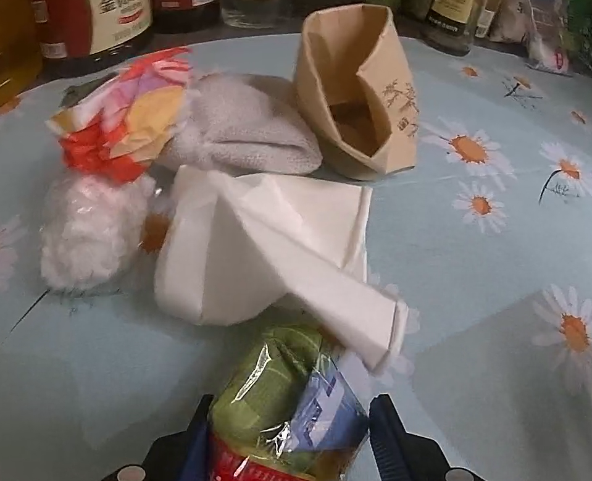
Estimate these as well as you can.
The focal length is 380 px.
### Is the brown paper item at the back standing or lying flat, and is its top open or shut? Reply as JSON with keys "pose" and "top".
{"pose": "standing", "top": "open"}

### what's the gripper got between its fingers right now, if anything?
A shiny crumpled plastic wrapper in green, blue and red is between the fingers.

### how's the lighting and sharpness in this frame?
It's dimly lit and a bit soft and grainy, but the main items are still easy to make out.

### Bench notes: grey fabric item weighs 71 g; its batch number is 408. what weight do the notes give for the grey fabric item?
71 g

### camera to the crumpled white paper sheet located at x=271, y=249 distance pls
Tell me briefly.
Close to 10.9 centimeters.

